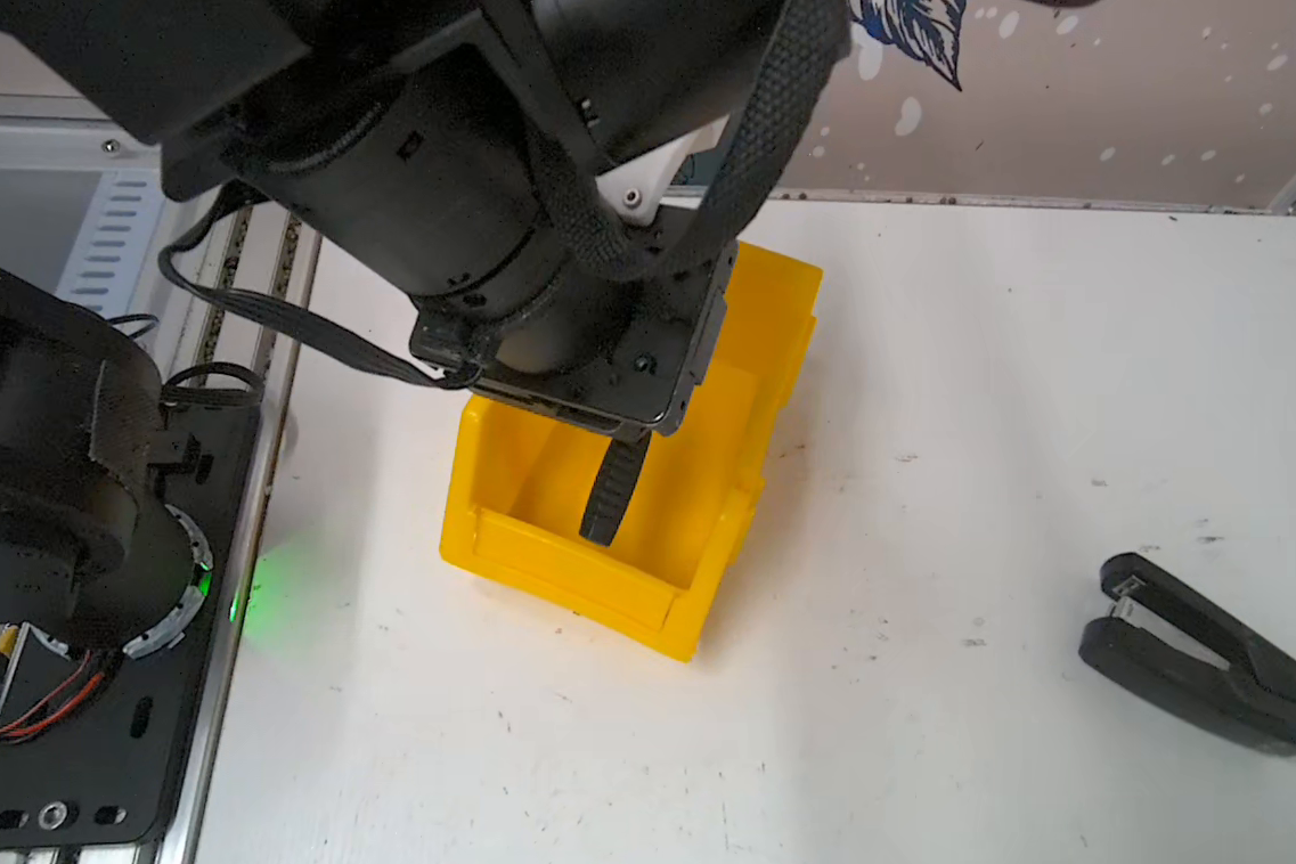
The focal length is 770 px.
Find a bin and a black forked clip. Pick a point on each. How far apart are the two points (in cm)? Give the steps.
Bin: pixel (580, 580), depth ≈ 33.0 cm
Black forked clip: pixel (1206, 669), depth ≈ 34.6 cm
Difference in the image plane ≈ 28.3 cm
Depth difference = 34.6 − 33.0 = 1.6 cm
Straight-line distance = √(difference in the image plane² + depth difference²) = √(28.3² + 1.6²) = 28.3 cm
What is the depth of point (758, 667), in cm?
35.7
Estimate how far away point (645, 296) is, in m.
0.232
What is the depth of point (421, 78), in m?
0.135
